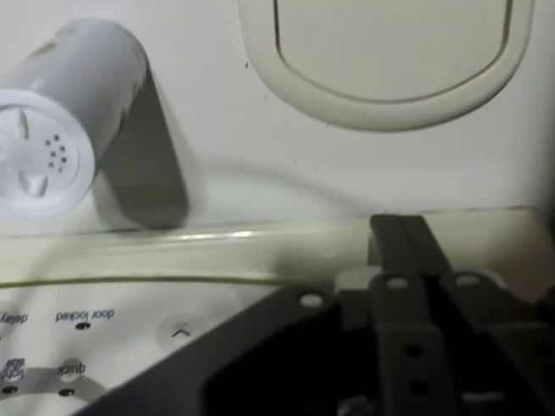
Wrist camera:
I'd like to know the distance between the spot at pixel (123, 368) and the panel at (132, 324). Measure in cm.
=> The Euclidean distance from the spot at pixel (123, 368) to the panel at (132, 324) measures 1.9 centimetres.
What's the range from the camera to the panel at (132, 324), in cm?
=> The image puts the panel at (132, 324) at a depth of 26.2 centimetres.
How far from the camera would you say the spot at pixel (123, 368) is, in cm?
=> The distance from the camera to the spot at pixel (123, 368) is 25.1 centimetres.
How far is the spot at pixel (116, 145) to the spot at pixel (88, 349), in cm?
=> The segment joining the spot at pixel (116, 145) and the spot at pixel (88, 349) has a length of 8.8 centimetres.
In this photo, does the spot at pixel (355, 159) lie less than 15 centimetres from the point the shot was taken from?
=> Nope
